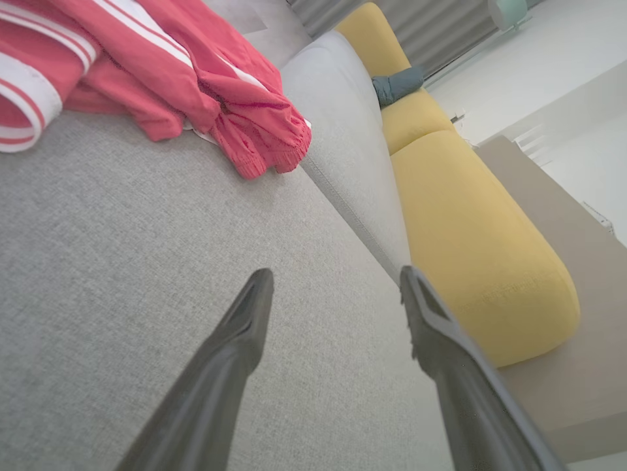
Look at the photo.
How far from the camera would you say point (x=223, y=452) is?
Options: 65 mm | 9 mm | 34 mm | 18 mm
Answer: 65 mm
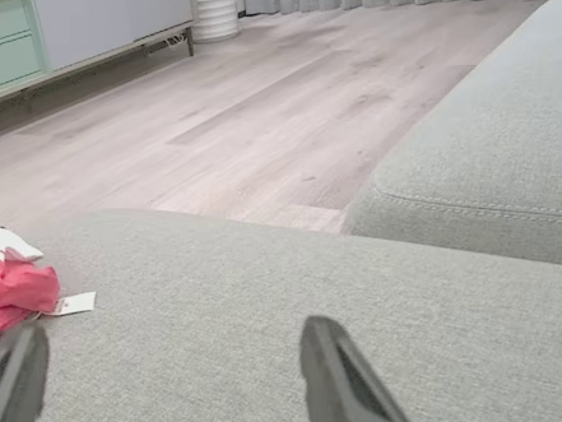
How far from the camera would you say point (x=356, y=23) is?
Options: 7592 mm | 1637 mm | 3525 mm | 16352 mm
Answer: 3525 mm
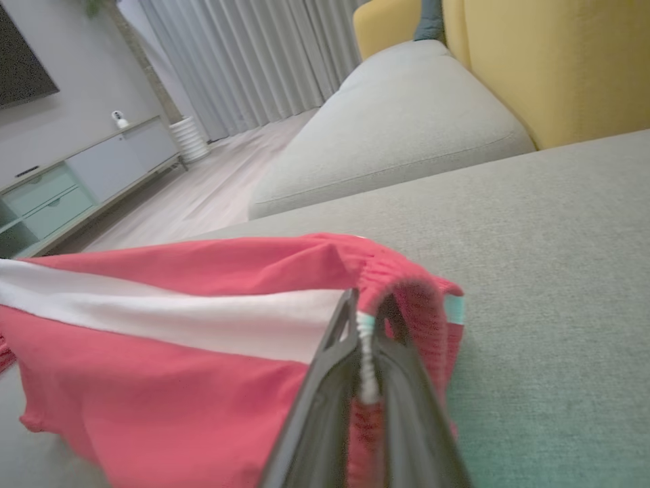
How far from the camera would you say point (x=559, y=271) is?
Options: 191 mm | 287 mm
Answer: 191 mm
